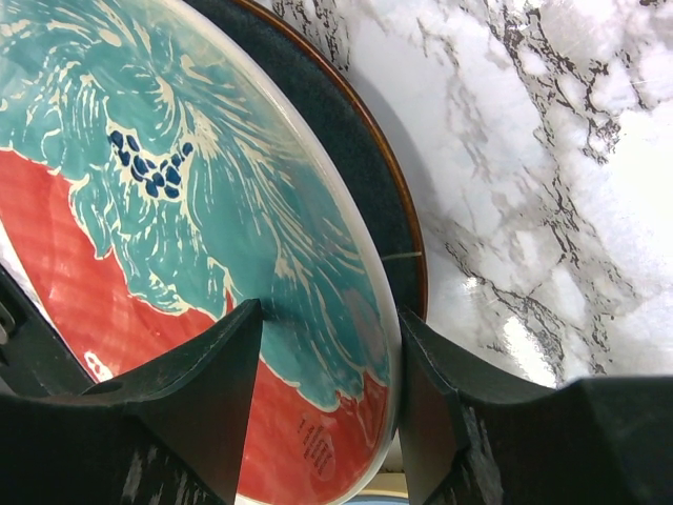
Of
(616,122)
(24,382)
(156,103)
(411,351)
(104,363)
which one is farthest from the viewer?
(24,382)

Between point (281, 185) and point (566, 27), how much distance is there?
0.307ft

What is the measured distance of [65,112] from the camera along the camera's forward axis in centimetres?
17.2

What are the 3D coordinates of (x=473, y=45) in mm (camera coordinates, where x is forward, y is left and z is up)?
(127, -42, 65)

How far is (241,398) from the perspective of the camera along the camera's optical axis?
0.12 m

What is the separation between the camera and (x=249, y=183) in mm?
136

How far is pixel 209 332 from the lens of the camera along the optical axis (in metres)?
0.11

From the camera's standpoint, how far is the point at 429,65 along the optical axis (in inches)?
5.29

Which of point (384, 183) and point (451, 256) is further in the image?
point (451, 256)

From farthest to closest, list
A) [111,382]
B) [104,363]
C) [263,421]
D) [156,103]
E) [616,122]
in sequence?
[104,363]
[263,421]
[156,103]
[616,122]
[111,382]

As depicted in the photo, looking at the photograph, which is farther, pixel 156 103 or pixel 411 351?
pixel 156 103

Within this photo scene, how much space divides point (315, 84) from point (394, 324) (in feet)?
0.25

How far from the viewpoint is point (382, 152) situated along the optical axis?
4.88 inches

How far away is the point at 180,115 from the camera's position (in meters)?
0.14

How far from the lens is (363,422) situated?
0.14 meters

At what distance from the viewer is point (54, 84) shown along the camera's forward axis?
0.547 feet

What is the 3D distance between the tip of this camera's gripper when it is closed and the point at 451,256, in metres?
0.05

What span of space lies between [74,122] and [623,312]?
0.742 feet

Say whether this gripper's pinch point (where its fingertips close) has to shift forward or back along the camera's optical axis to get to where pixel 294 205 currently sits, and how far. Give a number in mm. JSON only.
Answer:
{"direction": "back", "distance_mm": 24}

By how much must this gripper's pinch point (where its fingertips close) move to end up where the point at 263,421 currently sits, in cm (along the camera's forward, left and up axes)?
(2.7, 2.6, -5.2)

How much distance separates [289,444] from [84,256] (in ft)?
0.46

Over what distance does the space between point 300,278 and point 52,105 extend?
0.14 metres

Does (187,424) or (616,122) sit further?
(616,122)

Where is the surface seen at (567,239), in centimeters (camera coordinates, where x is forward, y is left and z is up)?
(13.9, -7.7, 0.5)

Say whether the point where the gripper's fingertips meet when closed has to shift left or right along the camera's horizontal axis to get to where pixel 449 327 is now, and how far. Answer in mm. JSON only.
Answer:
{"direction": "right", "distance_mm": 52}

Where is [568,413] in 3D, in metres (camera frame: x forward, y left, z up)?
(0.037, -0.021, -0.015)

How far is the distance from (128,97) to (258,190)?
0.07 metres
